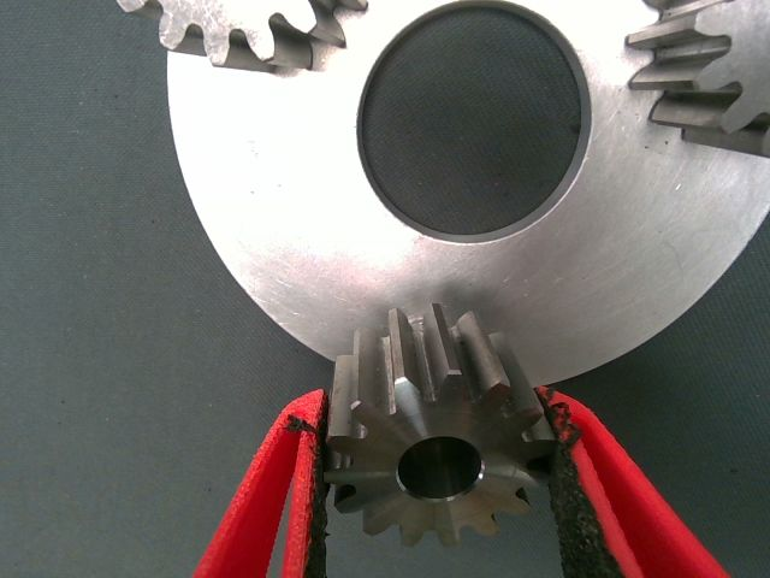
I need the width of the larger gear. -> 3.9 centimetres
How far are the larger gear and the silver disc from each other? -> 6.3 centimetres
Please tell me whether the silver disc or the larger gear is farther from the camera. -> The silver disc
